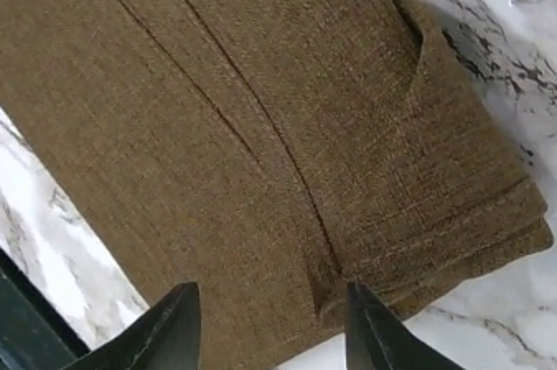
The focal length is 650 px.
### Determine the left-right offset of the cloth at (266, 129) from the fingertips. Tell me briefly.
3 millimeters left to line up with the cloth.

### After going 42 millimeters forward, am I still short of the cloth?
Yes

